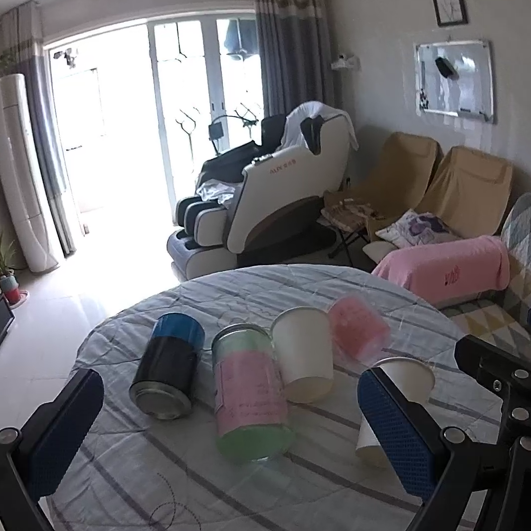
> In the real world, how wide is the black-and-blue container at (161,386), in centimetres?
5.5 centimetres
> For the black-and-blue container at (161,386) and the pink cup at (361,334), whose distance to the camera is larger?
The pink cup
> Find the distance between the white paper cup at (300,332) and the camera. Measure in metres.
0.310 metres
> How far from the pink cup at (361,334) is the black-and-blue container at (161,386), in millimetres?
224 millimetres
